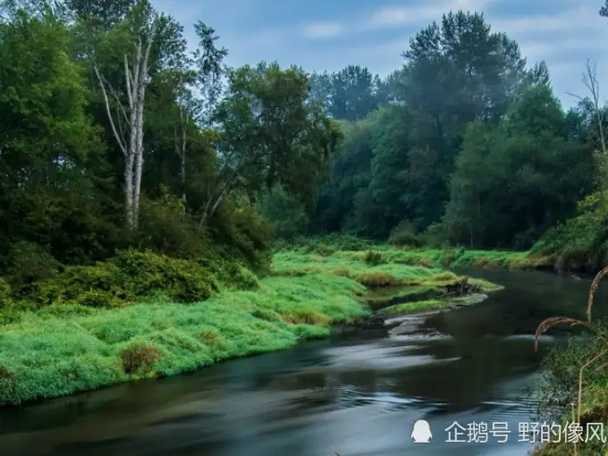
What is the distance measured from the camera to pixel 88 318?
16944 mm

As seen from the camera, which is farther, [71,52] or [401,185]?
[401,185]

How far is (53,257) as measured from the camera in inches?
824

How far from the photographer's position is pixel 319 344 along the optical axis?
18693 millimetres

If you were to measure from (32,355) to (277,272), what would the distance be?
67.6ft

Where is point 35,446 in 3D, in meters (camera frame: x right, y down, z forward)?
(-4.26, 3.47, 10.08)

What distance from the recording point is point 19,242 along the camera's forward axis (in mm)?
20178

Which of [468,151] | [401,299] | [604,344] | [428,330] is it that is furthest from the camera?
[468,151]

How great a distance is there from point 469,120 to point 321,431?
6841cm

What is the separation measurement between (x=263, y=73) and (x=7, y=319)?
18716 mm

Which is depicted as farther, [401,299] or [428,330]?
[401,299]

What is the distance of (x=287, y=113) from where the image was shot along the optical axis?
31.0m

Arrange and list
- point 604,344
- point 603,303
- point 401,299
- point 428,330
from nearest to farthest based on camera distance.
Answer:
point 604,344
point 428,330
point 603,303
point 401,299

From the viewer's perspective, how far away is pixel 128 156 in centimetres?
2680

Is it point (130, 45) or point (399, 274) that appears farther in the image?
point (399, 274)

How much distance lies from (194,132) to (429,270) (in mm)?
16610

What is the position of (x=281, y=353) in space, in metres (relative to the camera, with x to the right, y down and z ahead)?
(-0.62, 3.44, 17.45)

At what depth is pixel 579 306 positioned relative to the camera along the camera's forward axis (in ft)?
79.0

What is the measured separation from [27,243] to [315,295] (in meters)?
10.9

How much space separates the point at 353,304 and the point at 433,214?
48.7m

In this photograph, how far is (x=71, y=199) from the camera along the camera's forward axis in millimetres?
22327

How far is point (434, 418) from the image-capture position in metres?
10.8

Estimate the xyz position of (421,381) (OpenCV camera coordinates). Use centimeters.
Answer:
(249, 325, 1356)
